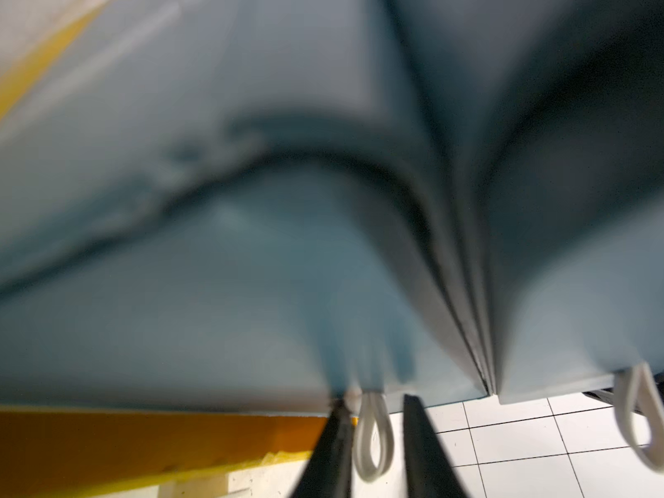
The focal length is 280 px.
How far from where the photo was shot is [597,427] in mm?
465

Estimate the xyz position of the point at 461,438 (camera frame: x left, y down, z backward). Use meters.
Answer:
(-0.285, 0.387, -0.577)

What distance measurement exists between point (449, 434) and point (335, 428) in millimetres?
671

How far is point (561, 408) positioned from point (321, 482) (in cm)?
69.1

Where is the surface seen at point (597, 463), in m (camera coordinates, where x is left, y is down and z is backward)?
(-0.485, 0.369, -0.450)

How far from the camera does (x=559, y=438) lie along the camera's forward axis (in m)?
0.49

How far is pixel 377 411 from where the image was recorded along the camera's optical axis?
0.281 feet

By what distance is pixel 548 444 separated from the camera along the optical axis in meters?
0.50

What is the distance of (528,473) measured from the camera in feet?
1.63

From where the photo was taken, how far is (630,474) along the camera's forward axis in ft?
1.38

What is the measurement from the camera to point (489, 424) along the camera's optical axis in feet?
1.83

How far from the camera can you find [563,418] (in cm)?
49.8

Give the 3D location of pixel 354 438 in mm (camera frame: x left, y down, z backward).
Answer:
(-7, 50, -78)

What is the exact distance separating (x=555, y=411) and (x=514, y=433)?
0.299 feet

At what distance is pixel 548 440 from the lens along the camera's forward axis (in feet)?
1.64
